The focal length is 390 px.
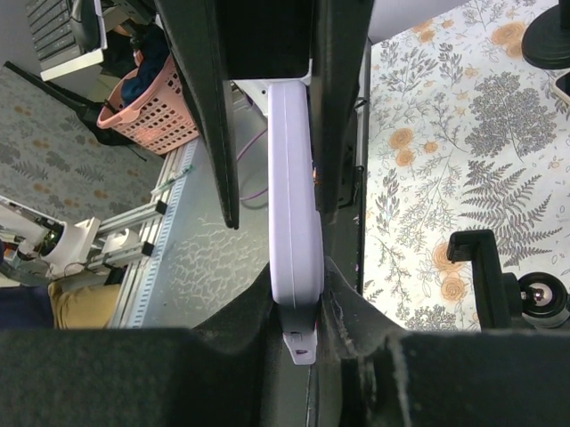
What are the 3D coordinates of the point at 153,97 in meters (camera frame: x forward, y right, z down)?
(0.877, -0.293, -0.260)

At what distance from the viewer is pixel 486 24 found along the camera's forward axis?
0.595 metres

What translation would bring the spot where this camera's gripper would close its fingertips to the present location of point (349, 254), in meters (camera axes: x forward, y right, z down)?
(0.393, 0.085, 0.039)

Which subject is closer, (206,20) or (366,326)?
(366,326)

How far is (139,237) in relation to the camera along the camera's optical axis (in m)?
0.930

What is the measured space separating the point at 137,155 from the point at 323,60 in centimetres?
250.8

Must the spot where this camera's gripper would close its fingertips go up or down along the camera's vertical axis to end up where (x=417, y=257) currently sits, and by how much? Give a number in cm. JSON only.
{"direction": "down", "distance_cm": 3.6}

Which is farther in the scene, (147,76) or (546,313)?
(147,76)

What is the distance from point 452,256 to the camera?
0.782 ft

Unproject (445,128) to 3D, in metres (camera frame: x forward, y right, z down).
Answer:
(0.548, 0.234, -0.123)

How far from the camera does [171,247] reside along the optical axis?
2.712 feet

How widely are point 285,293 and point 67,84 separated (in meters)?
2.528

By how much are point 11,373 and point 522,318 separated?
0.255 metres

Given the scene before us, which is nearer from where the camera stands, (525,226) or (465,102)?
(525,226)

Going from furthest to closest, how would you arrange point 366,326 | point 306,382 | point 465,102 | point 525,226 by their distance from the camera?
point 465,102
point 306,382
point 525,226
point 366,326

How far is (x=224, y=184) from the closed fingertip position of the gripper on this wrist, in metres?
0.042

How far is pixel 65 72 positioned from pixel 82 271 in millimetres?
475

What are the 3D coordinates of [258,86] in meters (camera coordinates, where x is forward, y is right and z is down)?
(0.500, -0.033, -0.163)

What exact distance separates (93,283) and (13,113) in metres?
1.410

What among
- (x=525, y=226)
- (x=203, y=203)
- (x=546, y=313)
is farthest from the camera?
(x=203, y=203)

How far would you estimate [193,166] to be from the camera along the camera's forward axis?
0.937m

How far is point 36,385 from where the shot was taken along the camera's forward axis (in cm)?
3.2

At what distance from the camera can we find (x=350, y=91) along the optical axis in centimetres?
13.2

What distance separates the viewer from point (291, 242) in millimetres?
105

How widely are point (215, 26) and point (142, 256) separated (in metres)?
0.812

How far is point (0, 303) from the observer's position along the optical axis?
96.7 cm

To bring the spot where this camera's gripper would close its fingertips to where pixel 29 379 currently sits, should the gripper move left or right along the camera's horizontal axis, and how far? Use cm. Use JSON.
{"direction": "left", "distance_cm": 2.8}
